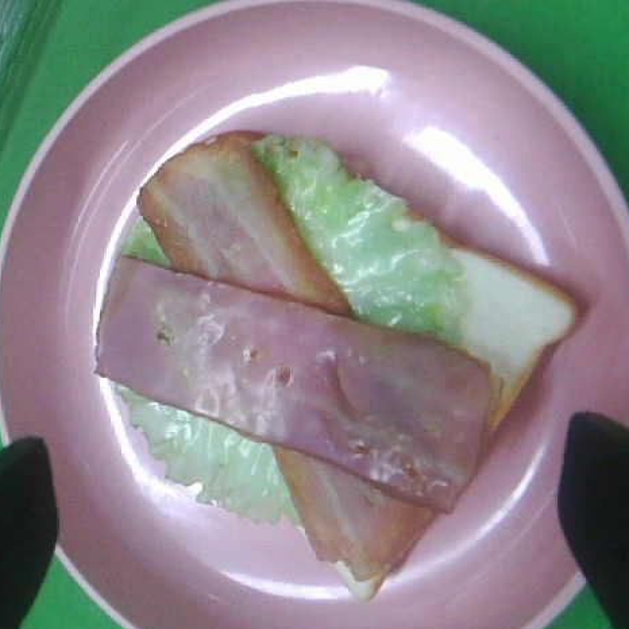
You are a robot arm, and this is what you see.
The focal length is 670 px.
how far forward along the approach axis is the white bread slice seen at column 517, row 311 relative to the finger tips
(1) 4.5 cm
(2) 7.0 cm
(2)

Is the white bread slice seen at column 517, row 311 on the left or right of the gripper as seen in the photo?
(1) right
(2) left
(1)

